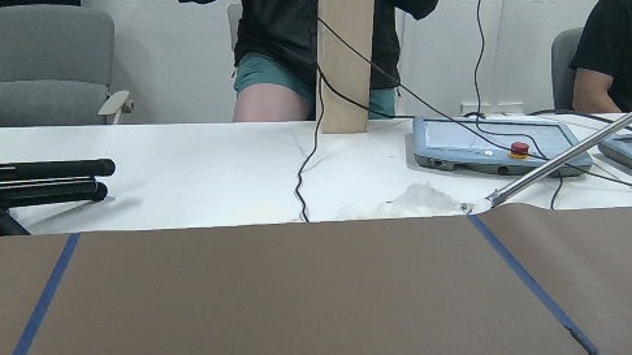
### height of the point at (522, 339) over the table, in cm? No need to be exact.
0 centimeters

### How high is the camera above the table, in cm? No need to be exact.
28 centimeters

